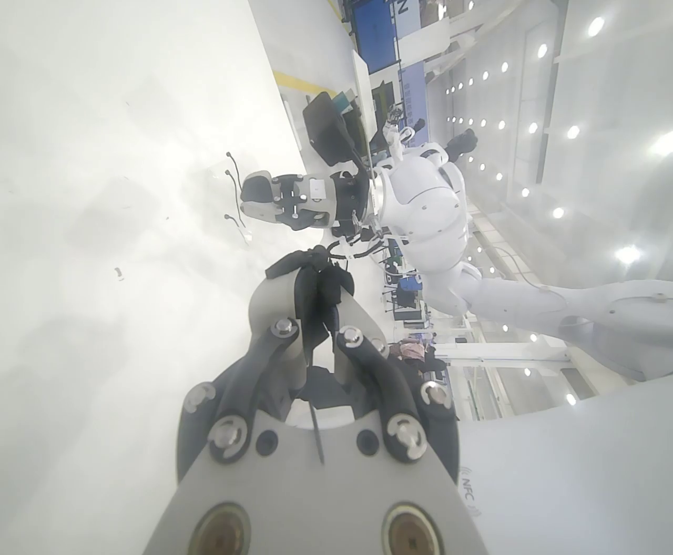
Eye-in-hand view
Estimate the distance from the camera to the white table at x=104, y=156. In inches, please.
=> About 8.2 in.
Looking at this photo, what's the depth of point x=444, y=194, in inches?
=> About 11.7 in.
What is the distance between the camera and point x=67, y=258, in inches?
=> About 7.0 in.
Camera-to-point x=317, y=59 range, in inches?
=> About 114.7 in.
Is the camera more than 4.2 in away from point x=101, y=45? True or false?
=> True.
Which is nearer to the camera, would you say: point x=196, y=85 or point x=361, y=101?
=> Point x=196, y=85.
